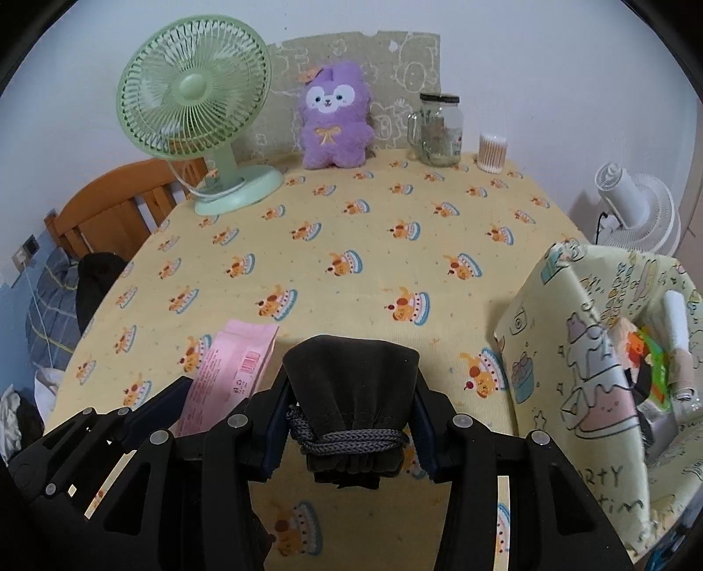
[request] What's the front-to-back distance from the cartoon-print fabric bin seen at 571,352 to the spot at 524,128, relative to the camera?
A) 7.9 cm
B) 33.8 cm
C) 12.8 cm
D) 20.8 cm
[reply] B) 33.8 cm
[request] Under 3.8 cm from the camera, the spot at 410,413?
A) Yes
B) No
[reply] B) No
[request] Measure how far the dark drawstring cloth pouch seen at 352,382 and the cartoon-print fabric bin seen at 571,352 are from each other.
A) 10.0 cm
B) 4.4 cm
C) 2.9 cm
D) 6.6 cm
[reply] A) 10.0 cm
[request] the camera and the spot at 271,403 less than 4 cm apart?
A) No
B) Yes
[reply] A) No
